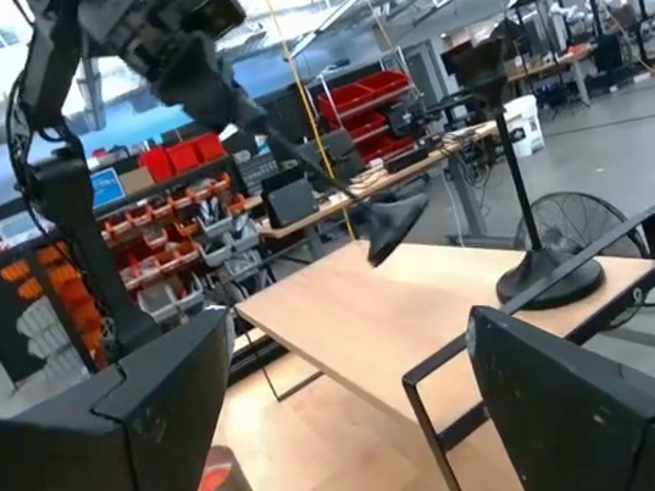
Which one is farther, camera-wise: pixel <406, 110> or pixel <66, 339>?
Pixel <406, 110>
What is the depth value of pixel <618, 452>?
0.06 m
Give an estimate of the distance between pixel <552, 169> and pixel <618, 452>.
4.72 m
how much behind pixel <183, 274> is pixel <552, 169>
1.97 m
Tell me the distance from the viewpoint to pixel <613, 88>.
5.80 m
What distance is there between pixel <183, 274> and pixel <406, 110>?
3.76 m
